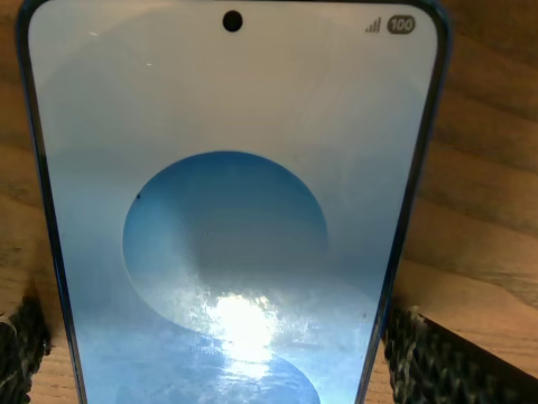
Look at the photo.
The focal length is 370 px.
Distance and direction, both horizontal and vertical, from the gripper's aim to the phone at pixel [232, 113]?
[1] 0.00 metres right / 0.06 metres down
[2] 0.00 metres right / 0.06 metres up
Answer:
2
